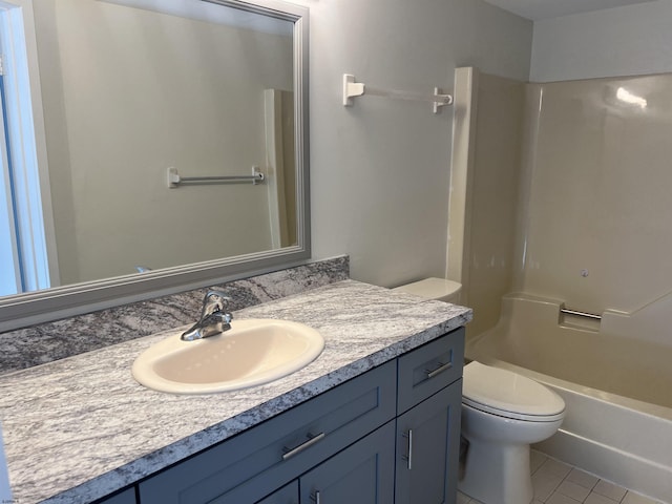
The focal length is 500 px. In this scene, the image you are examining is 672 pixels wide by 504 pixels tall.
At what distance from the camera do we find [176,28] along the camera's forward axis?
1364 mm

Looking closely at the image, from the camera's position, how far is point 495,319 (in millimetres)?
2949

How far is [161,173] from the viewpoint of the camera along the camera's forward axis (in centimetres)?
138

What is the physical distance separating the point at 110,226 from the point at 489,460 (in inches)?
63.8

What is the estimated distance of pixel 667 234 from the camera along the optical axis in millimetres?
2543

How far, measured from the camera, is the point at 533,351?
287cm

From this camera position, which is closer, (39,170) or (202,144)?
(39,170)

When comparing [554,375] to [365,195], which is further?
[554,375]

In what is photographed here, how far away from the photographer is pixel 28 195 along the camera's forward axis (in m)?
1.14

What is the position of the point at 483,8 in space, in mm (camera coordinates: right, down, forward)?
(730, -1203, 2461)

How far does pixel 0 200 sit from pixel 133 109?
389 millimetres

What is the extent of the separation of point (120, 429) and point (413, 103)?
68.8 inches

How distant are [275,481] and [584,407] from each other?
1.59m

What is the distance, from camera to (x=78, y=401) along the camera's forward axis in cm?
100

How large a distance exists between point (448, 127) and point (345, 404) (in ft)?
5.30

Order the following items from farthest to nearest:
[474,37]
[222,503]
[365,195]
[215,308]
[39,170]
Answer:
[474,37] → [365,195] → [215,308] → [39,170] → [222,503]

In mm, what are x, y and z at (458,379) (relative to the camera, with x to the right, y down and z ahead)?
(398, 415, 1618)

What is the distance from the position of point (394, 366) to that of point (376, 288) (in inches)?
20.8

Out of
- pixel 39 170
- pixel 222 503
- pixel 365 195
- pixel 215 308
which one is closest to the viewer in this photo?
pixel 222 503

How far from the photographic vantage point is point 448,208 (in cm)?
250

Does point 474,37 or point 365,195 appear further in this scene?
point 474,37

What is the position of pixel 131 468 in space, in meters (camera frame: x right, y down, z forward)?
(-0.33, 0.35, 0.81)

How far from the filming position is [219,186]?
1529 millimetres
